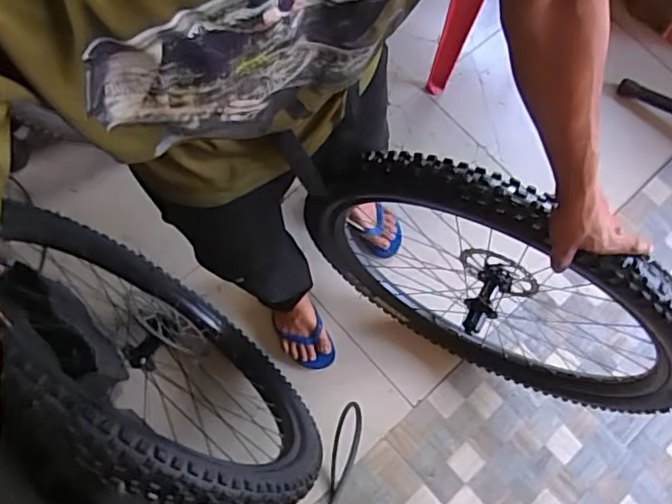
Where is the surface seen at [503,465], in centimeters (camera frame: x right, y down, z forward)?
(38.2, 48.7, 129.9)

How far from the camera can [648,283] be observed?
699mm

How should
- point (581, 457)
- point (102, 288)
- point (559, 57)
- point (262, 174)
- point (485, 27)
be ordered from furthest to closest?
point (485, 27) > point (581, 457) > point (102, 288) > point (262, 174) > point (559, 57)

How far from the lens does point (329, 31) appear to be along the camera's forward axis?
1.318 feet

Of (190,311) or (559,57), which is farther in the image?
(190,311)

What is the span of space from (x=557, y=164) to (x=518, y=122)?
1035 millimetres

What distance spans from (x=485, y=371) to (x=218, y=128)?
1.053m

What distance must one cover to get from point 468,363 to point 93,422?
903 mm

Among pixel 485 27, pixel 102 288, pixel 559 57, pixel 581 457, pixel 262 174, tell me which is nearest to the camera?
pixel 559 57

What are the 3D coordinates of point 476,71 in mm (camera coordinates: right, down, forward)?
(393, -503, 1593)

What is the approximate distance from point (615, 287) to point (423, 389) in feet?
2.402

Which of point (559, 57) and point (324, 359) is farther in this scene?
point (324, 359)

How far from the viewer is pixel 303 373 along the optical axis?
4.344 feet

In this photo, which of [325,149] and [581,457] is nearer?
[325,149]

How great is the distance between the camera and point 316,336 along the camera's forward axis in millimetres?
1351

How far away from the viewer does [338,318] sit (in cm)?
139.7

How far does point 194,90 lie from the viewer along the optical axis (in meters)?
0.376

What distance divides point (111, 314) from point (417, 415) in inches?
27.51

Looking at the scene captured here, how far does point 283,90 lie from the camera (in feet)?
1.530

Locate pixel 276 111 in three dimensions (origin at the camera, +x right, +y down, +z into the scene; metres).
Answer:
(-0.049, -0.118, 0.489)

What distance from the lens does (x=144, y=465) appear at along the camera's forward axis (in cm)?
69.2

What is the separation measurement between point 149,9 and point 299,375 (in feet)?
3.678

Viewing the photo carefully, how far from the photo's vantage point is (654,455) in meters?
1.297
